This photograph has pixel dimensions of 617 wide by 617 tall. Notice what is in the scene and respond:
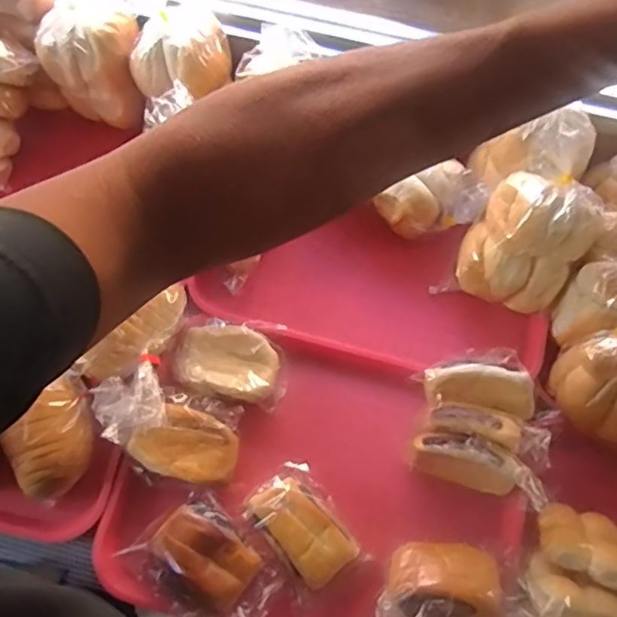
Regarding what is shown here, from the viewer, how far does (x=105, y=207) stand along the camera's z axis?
24.4 cm

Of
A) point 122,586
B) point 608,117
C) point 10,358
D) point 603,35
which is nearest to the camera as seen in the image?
point 10,358

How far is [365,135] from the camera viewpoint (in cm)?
26.1

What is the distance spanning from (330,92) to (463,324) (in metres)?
0.490

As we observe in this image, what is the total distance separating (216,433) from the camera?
618 mm

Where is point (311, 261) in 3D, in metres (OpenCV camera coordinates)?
(0.004, -0.056, 0.711)

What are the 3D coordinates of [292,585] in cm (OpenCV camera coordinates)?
(-1.6, 27.6, 59.4)

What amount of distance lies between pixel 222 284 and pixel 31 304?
48.2 centimetres

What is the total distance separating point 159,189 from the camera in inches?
9.80

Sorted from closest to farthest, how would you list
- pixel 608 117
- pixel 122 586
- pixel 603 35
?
pixel 603 35
pixel 122 586
pixel 608 117

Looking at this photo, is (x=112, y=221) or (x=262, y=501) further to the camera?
(x=262, y=501)

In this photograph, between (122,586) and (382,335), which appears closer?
(122,586)

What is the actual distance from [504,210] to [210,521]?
438mm

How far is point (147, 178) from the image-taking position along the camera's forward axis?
25.2 centimetres

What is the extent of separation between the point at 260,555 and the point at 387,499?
0.146m

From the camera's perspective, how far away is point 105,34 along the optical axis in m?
0.647

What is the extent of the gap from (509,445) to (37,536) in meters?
0.484

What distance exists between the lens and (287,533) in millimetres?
592

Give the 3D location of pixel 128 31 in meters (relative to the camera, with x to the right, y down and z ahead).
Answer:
(-0.202, -0.311, 0.668)

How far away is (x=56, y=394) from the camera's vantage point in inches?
23.29

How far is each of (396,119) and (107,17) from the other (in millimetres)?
539

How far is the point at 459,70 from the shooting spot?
0.818ft

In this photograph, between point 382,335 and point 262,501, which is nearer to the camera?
point 262,501
